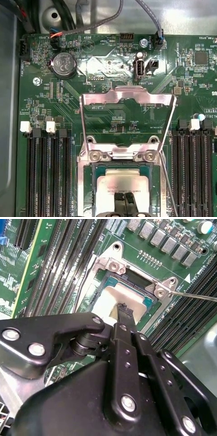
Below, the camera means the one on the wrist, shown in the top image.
Operator: Is the cpu cover at pixel (127, 96) at less than 30cm from the camera? True or false?
Robot: True
Operator: Checking: how far is the point at (129, 180) from my camera right now?
Robot: The point at (129, 180) sits about 16.5cm away.
Operator: Please report the distance between the lens and the point at (213, 17).
Robot: It's about 20.4cm away.
Operator: Distance from camera to the point at (190, 98): does it exceed 30cm? True or false?
Robot: False
Operator: How far away does the point at (129, 166) sit from the point where this was shot?
Robot: Depth: 16.9cm.
Operator: what depth is the point at (23, 122) at
Robot: Approximately 16.0cm.
